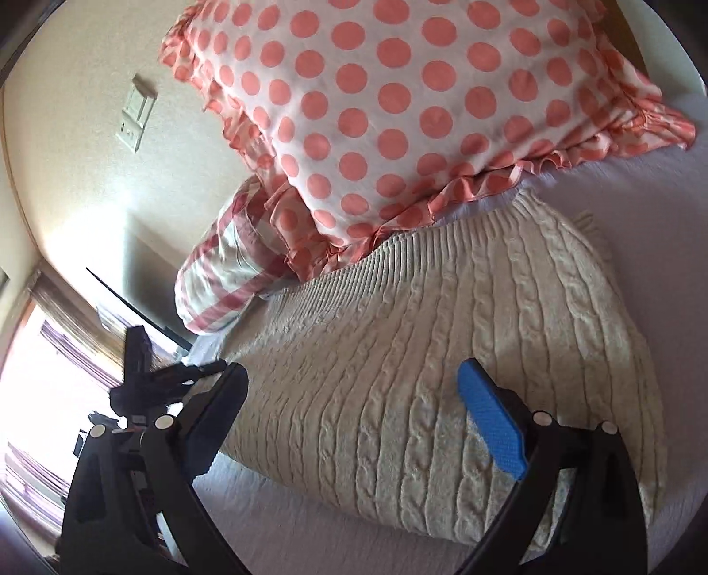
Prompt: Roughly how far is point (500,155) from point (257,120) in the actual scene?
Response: It's about 25.5 cm.

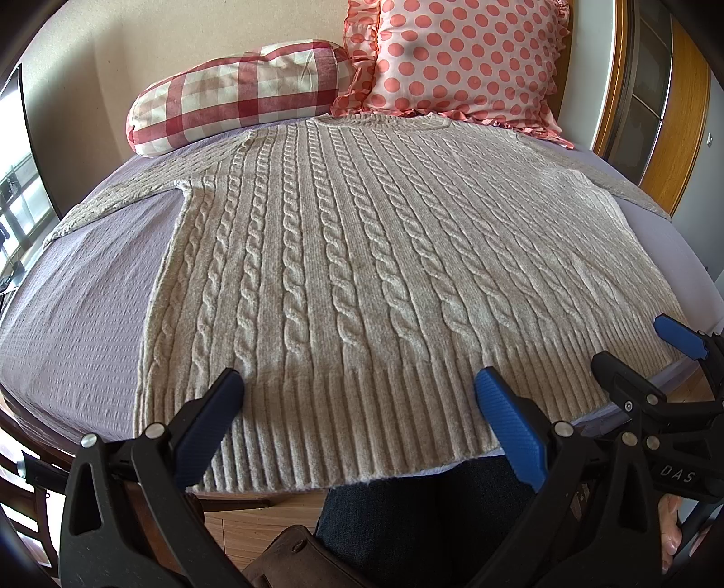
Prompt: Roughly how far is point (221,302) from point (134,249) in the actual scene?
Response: It's about 14.2 cm.

